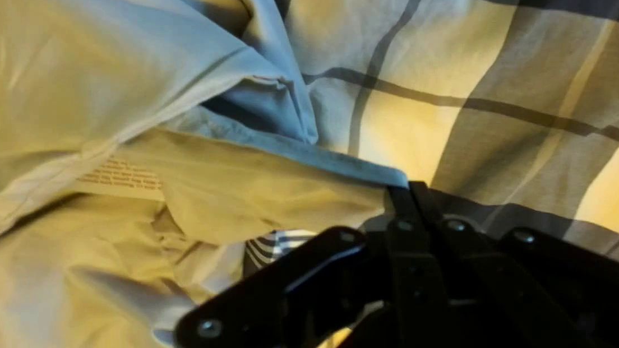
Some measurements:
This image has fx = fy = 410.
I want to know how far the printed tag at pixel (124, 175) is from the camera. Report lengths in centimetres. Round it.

About 29 centimetres from the camera.

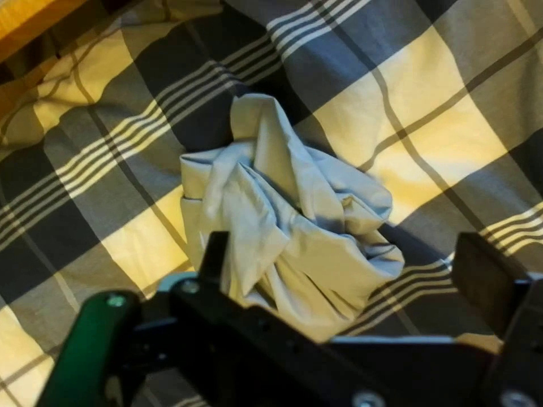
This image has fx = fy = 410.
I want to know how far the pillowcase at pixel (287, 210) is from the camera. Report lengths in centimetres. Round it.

About 38 centimetres from the camera.

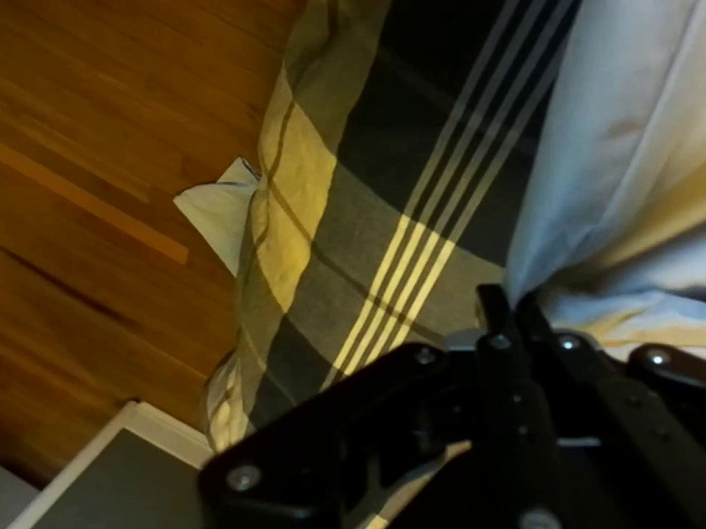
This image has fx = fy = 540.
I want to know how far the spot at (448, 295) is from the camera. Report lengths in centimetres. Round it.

About 35 centimetres from the camera.

